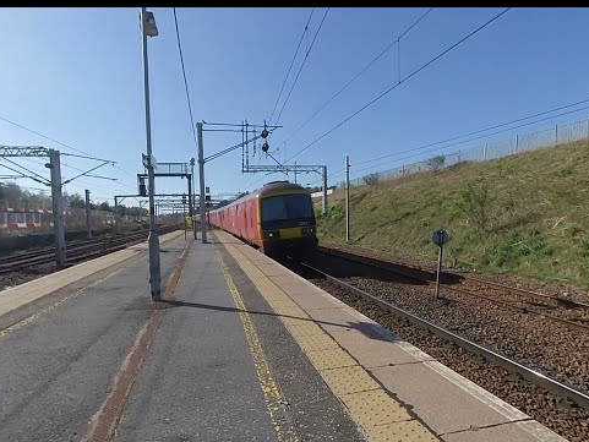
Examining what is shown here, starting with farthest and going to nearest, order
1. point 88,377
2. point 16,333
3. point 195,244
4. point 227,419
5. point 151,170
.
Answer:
point 195,244 → point 151,170 → point 16,333 → point 88,377 → point 227,419

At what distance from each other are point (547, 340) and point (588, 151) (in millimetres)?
17031

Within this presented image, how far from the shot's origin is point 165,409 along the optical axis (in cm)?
340

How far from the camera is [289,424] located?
310 centimetres

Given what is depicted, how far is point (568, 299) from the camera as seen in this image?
30.8 ft

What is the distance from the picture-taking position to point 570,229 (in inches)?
544

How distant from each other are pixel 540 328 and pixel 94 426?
770 cm

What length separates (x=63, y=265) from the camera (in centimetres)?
1893

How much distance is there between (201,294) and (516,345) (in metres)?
6.41

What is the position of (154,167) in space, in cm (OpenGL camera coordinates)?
(-324, 124, -875)

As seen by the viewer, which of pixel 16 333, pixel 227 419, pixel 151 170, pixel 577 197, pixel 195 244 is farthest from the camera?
pixel 195 244

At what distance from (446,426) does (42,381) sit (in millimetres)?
4126

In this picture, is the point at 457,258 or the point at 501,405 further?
the point at 457,258

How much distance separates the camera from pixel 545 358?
19.5 feet

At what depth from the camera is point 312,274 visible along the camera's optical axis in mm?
14790

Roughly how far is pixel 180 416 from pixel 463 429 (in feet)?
7.63

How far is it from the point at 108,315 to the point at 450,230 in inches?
676

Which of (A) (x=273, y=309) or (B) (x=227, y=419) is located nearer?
(B) (x=227, y=419)

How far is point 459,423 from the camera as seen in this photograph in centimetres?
307

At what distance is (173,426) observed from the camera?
3103 mm

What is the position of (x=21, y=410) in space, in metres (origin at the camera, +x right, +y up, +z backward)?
(-2.52, -1.75, -3.41)

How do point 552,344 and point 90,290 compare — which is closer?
point 552,344

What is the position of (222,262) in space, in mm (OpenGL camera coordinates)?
(-2894, -1671, -15083)
